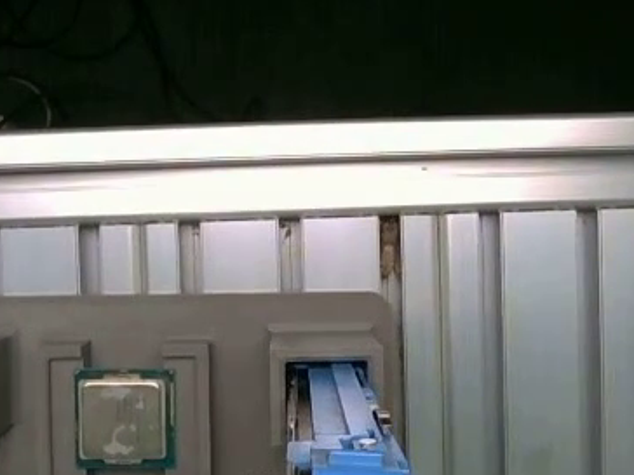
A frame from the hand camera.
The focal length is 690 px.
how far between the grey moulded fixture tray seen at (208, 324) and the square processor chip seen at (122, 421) 47 mm
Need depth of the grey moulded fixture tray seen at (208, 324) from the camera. 261 mm
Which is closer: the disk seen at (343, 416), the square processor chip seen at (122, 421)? the disk
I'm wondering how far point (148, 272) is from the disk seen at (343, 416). 125 mm
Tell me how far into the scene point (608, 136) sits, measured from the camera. 272 mm
